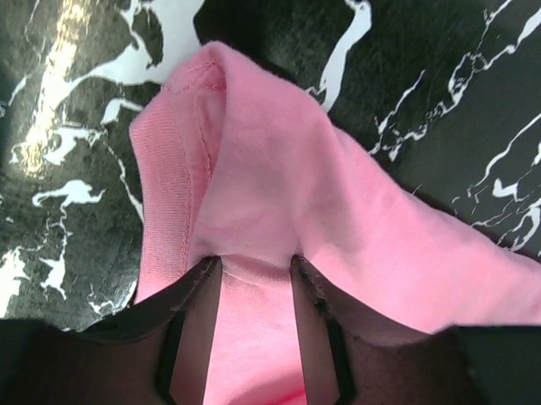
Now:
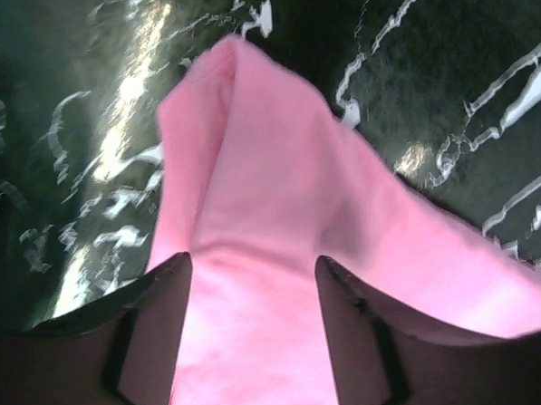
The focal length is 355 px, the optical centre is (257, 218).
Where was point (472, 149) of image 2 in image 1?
[486, 66]
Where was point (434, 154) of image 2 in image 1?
[446, 73]
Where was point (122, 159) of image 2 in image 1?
[68, 78]
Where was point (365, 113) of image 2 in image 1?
[376, 18]
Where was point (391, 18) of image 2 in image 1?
out of view
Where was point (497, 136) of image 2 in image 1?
[512, 50]
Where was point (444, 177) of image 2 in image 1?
[455, 101]
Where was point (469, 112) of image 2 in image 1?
[488, 19]
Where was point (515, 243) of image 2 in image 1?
[515, 180]
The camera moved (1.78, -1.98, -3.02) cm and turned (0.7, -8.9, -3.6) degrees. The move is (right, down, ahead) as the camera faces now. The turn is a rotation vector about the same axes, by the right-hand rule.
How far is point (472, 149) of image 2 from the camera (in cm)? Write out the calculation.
In image 1: (486, 66)
Lens distortion: small
Corrected for the turn = (486, 66) rotated by (-0.7, 8.9, 3.6) degrees = (583, 70)
Parallax in x = 583 - 472 = 111 px
Pixels from centre = 583 - 257 = 326 px
Depth = (focal length * move right - pixels from centre * move ahead) / parallax = (355 * 1.78 - 326 * (-3.02)) / 111 = (631.9 - (-984.52)) / 111 = 1616.42 / 111 = 14.6 cm
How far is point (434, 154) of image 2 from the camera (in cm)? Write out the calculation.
In image 1: (446, 73)
Lens distortion: small
Corrected for the turn = (446, 73) rotated by (-0.7, 8.9, 3.6) degrees = (533, 78)
Parallax in x = 533 - 434 = 99 px
Pixels from centre = 533 - 257 = 276 px
Depth = (focal length * move right - pixels from centre * move ahead) / parallax = (355 * 1.78 - 276 * (-3.02)) / 99 = (631.9 - (-833.52)) / 99 = 1465.42 / 99 = 14.8 cm
